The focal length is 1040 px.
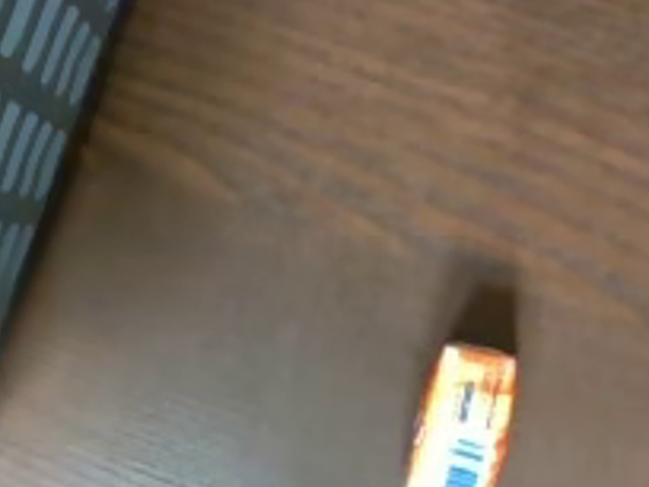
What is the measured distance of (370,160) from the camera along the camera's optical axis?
0.415 m

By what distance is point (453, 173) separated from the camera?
413 mm

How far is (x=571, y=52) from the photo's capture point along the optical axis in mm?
413

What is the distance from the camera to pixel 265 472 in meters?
0.410

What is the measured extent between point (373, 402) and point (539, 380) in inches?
2.51

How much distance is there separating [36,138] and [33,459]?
0.148 m

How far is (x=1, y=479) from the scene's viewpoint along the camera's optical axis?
1.369ft

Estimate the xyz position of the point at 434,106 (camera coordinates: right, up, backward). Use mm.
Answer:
(42, 53, -415)

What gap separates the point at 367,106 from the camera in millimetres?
417

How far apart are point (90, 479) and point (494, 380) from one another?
0.172m

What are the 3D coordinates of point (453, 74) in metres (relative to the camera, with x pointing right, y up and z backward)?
(0.049, 0.065, -0.415)

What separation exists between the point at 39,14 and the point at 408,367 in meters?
0.198

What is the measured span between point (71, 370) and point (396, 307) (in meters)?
0.135

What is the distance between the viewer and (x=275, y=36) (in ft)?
1.381

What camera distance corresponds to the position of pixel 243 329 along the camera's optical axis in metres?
0.414

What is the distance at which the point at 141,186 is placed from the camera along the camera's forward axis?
1.381 ft

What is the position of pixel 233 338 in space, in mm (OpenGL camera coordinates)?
(-37, -39, -415)

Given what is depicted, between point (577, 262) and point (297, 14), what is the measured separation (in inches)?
5.78
